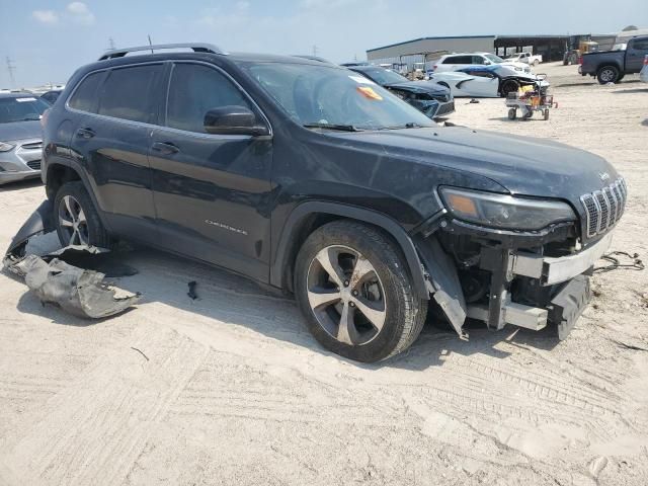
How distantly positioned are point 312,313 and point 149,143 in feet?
6.20

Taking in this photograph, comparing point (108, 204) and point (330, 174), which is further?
point (108, 204)

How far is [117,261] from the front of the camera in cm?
528

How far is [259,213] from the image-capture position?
138 inches

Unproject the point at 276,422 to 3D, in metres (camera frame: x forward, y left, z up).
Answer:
(2.79, 0.24, -0.92)

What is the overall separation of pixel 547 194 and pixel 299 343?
69.6 inches

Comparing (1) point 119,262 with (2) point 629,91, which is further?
(2) point 629,91

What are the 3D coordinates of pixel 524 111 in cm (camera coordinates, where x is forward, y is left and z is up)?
(1491, -551, 360)

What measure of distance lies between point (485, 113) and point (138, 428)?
648 inches

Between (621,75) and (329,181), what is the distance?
25.7 metres

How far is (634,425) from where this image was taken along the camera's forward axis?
2670 mm

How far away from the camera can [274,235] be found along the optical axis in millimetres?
3453

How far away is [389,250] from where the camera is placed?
9.76 ft

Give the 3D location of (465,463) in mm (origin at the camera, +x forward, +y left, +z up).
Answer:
(2463, -640, -998)

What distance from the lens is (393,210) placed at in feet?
9.61

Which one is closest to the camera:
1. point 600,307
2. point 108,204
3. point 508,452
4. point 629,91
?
point 508,452

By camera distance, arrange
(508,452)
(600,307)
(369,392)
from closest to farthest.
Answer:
(508,452) → (369,392) → (600,307)

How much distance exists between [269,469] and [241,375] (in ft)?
2.71

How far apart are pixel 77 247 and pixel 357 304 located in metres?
2.74

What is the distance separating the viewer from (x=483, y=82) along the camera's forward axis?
2162 cm

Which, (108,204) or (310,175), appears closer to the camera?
(310,175)

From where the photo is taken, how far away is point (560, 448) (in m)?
2.54

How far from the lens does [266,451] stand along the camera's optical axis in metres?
2.59
